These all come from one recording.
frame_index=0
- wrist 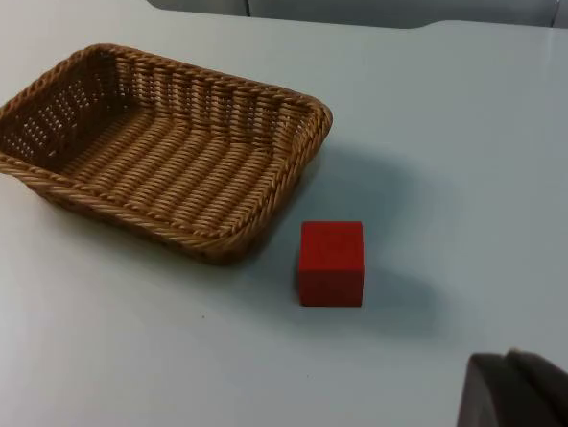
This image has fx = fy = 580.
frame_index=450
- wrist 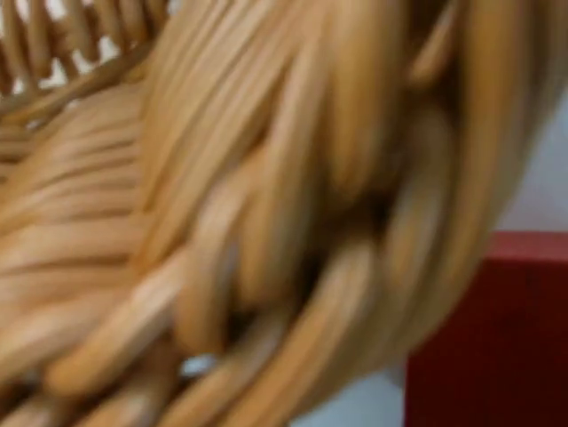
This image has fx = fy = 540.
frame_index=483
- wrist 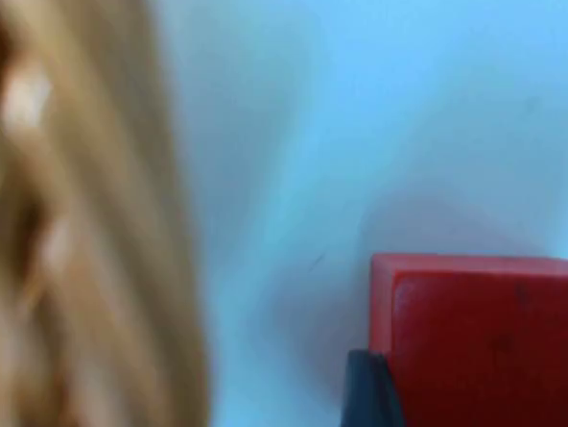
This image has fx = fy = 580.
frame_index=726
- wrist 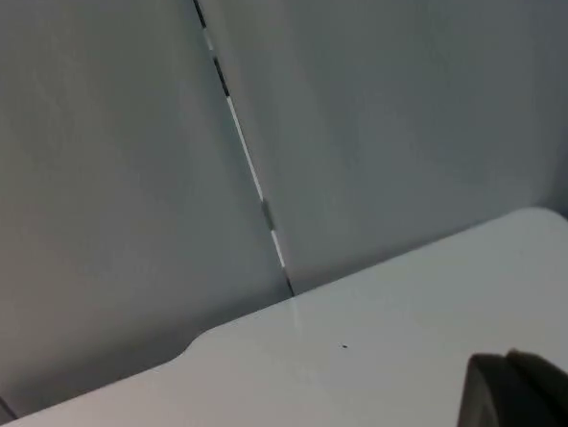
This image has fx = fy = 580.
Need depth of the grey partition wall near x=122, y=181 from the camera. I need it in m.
0.631
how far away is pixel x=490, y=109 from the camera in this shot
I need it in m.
0.685
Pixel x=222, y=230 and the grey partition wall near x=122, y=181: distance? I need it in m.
0.132
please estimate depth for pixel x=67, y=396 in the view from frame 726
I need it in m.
0.791
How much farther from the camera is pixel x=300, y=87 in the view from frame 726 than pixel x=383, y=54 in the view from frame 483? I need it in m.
0.452
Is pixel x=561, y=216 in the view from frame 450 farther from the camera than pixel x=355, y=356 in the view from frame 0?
no
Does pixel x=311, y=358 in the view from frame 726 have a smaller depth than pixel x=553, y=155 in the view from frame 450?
no
